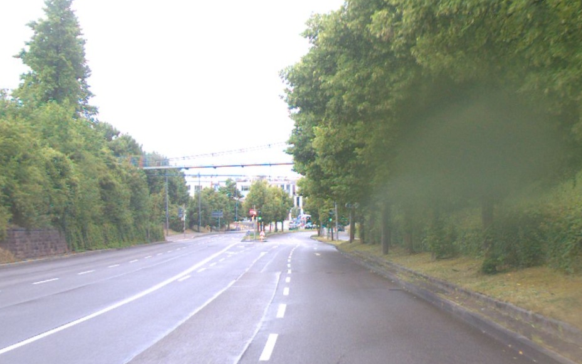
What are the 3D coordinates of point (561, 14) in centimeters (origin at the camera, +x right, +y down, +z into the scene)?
(412, -243, 1524)

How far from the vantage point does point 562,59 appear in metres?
13.2

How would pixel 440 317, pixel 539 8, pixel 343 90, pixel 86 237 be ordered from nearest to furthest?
pixel 539 8 < pixel 440 317 < pixel 343 90 < pixel 86 237

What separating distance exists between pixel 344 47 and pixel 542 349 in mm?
12441

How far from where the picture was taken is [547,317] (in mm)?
13677

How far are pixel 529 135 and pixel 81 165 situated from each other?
143 ft

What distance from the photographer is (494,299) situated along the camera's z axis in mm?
17730

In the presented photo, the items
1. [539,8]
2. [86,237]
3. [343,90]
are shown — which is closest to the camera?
[539,8]

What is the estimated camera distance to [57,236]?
49.8m

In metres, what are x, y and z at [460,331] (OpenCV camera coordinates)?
(2.59, 2.17, 15.30)

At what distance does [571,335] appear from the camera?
488 inches

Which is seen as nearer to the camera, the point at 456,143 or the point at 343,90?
the point at 456,143

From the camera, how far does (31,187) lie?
144ft

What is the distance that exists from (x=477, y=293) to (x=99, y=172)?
147ft

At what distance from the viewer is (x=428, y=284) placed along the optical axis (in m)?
25.3

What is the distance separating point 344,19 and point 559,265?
710 centimetres

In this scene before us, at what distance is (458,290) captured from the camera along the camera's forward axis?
21.7m

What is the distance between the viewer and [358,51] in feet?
77.0

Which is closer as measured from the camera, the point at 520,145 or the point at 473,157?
the point at 473,157

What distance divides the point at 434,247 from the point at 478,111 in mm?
13129

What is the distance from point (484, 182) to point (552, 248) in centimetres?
238

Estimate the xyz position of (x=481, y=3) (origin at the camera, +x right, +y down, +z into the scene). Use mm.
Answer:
(2497, -2232, 13215)

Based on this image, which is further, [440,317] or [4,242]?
[4,242]
